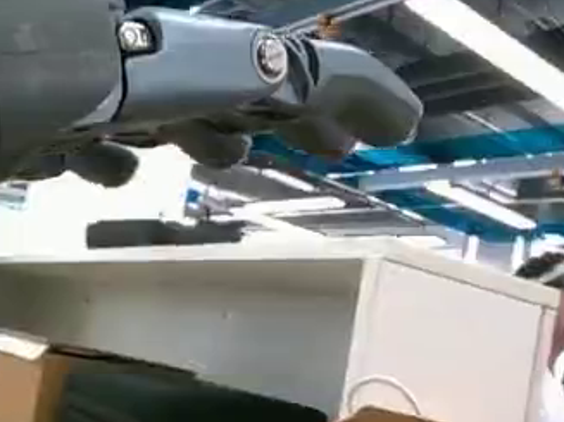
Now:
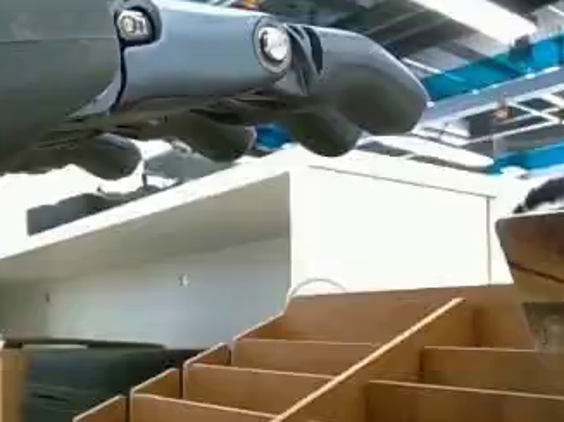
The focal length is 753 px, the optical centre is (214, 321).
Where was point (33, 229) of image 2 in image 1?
[92, 244]
